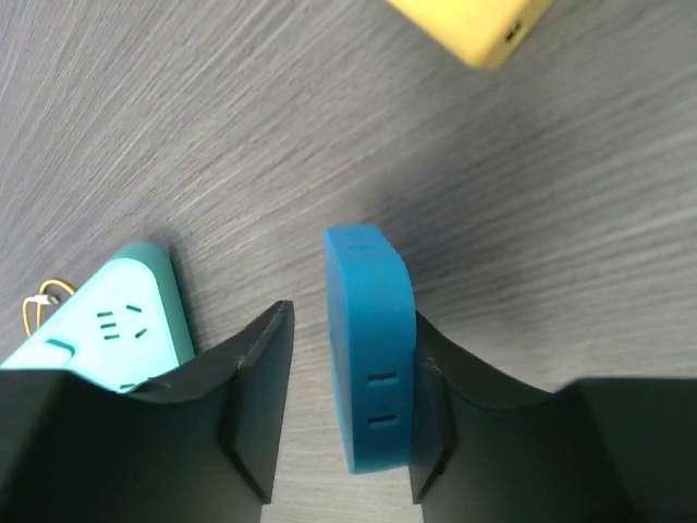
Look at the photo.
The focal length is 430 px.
**Next, the distance between pixel 136,108 and pixel 575,46. I need it in m.**
0.193

**How far is pixel 576,22 away from pixel 59,131 in m?**
0.277

**Is pixel 640,339 or pixel 136,108 the nearer one?**
pixel 640,339

**How far off is pixel 59,131 from whoever took this picture in m?**
0.255

**Okay, pixel 104,99 versus pixel 575,46: which one's closer to the camera?**
pixel 575,46

**Along the viewing direction, how far away is pixel 302,318 in m?**
0.194

**Give the depth of pixel 576,22 relative to the camera. I need it in m.**
0.105

